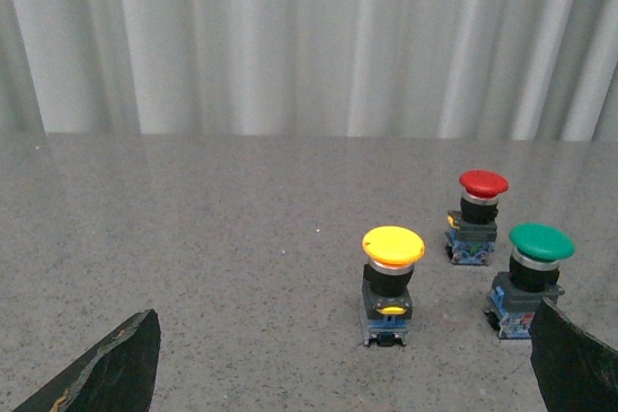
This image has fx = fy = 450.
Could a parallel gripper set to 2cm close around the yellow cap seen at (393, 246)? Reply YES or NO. NO
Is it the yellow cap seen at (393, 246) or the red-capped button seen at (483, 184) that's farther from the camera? The red-capped button
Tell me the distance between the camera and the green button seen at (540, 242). 28.1cm
